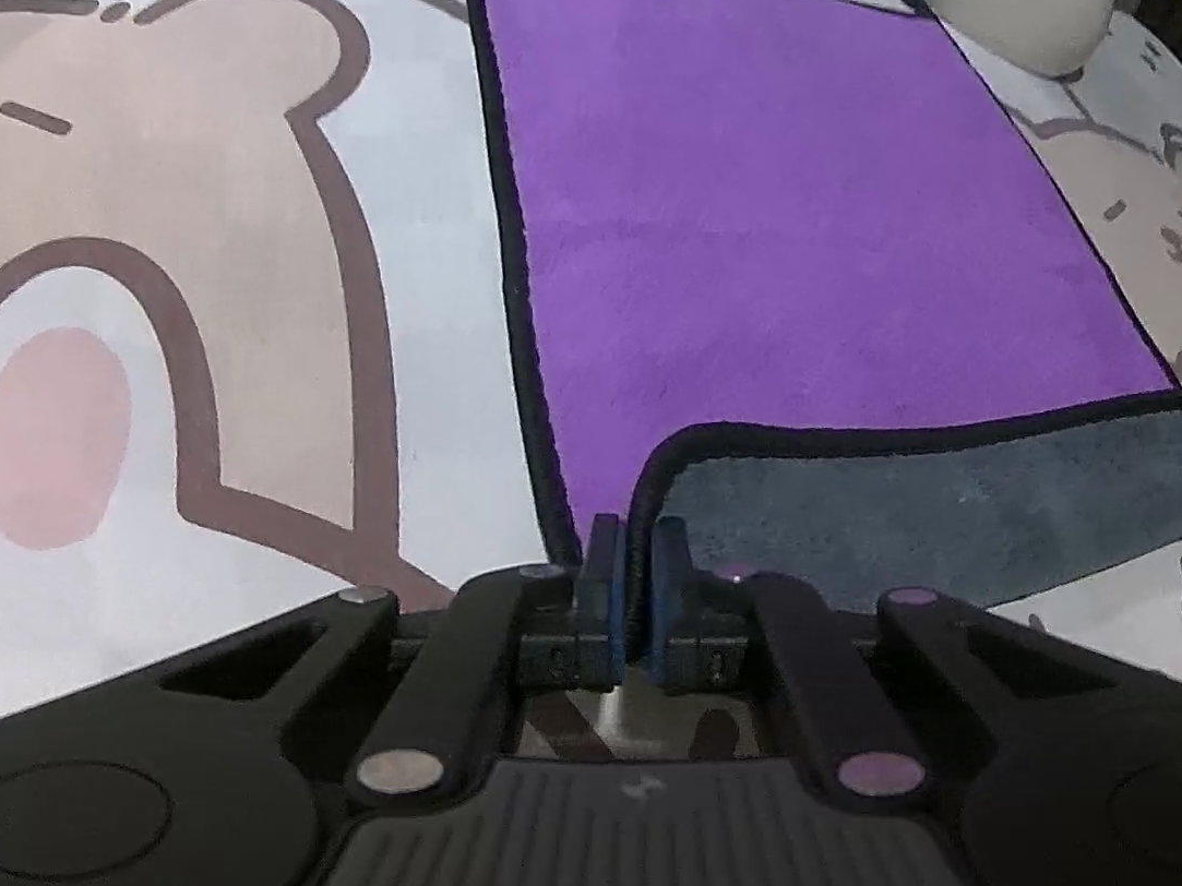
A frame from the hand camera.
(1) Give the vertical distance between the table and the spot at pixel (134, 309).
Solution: 0.000 meters
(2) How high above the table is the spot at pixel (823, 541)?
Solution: 0.018 meters
